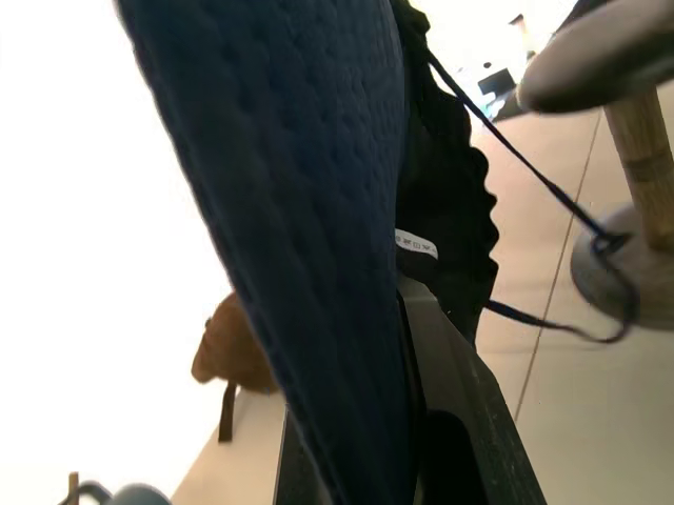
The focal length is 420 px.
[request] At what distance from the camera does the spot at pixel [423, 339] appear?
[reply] About 7.0 centimeters.
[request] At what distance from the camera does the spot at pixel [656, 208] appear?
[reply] About 32.8 centimeters.
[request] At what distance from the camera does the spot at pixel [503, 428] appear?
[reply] About 6.2 centimeters.
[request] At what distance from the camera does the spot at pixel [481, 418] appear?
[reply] About 6.1 centimeters.
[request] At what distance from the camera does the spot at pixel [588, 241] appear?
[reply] About 39.1 centimeters.
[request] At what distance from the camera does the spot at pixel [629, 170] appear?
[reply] About 32.2 centimeters.
